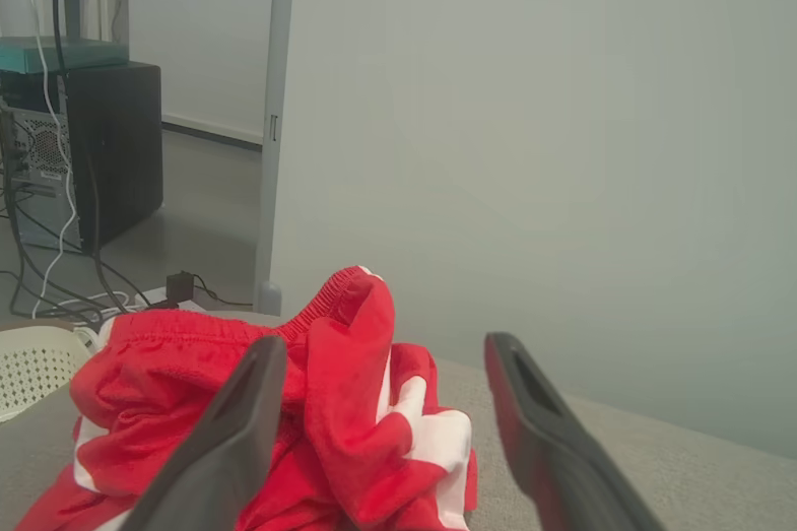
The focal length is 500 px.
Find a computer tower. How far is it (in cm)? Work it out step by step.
Location: (103, 95)
Opposite edges: (75, 69), (89, 252)
Apparent size = √((89 - 75)² + (252 - 69)²) = 184 px
Actual size ≈ 47.9 cm
Depth = focal length · actual size / apparent size = 500 · 47.9 / 184 = 130.2 cm
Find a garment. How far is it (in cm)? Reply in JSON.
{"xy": [374, 459], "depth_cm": 22.1}
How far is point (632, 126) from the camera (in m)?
0.588
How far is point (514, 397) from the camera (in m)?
0.085
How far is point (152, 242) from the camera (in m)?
1.617
